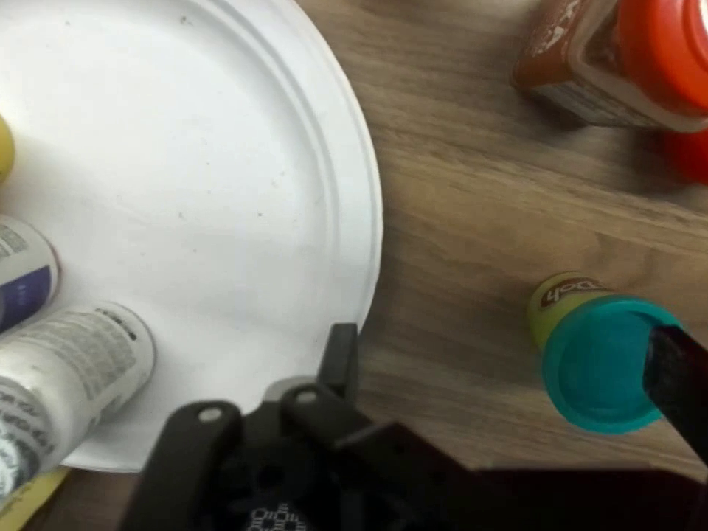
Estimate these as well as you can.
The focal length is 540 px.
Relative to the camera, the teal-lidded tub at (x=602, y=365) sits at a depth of 17.7 cm.
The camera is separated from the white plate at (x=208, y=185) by 22.4 cm.
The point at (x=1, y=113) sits 22.1 cm from the camera.
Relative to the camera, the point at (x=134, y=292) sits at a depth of 23.8 cm.
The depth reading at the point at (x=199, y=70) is 21.1 cm.
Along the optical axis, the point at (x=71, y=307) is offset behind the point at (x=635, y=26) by 12.4 cm.
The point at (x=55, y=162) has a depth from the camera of 22.5 cm.
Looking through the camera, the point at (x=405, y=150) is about 21.6 cm away.
